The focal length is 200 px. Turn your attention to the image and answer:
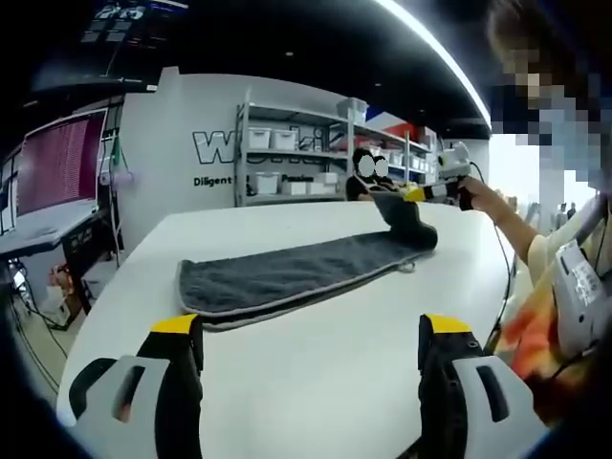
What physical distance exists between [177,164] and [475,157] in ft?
22.781

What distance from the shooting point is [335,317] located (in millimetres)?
227

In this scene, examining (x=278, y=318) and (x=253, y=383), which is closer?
(x=253, y=383)

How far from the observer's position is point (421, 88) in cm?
261.4

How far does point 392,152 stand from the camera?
3.347 meters

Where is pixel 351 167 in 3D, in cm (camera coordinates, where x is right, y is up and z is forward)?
(60.0, 87.5, 274.7)

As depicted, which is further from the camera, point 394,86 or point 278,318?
point 394,86

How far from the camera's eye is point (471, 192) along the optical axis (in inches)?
13.40

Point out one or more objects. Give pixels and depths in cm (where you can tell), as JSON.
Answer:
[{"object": "long grey quilted towel", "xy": [287, 273], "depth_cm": 29.6}, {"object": "monitor", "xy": [63, 163]}, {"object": "white table", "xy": [324, 382], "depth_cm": 13.5}]

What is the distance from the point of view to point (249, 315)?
0.705 feet

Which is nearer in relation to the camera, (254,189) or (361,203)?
(361,203)

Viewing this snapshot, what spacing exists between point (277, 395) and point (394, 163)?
3.919m

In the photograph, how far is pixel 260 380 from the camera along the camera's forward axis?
135 mm

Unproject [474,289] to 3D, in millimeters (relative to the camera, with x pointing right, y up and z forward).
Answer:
(286, -103, 252)

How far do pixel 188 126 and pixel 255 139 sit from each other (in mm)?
1062

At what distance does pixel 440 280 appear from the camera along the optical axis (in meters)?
0.299

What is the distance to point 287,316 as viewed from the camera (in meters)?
0.228

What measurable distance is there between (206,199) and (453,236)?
2731 millimetres
